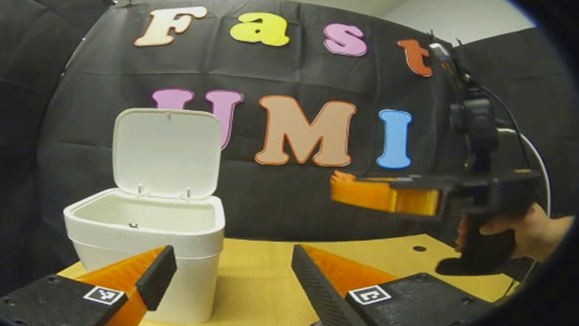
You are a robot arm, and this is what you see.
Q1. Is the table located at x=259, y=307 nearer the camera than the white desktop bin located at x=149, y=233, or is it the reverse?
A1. white desktop bin

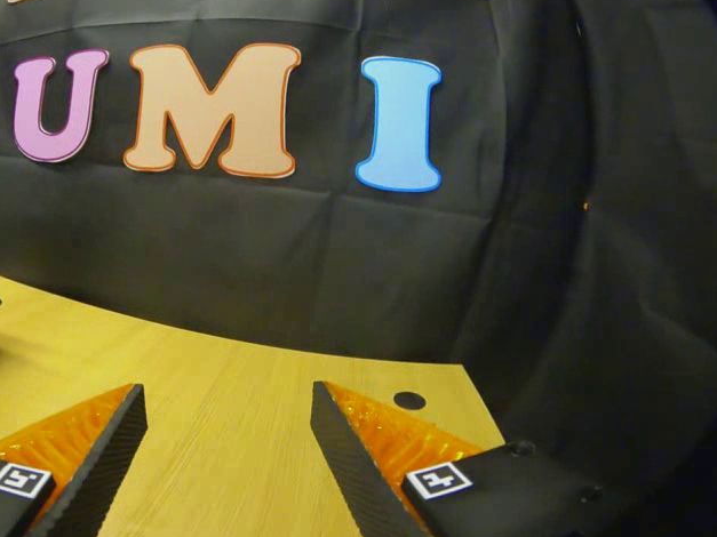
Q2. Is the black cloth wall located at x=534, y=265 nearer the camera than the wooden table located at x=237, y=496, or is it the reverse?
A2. wooden table

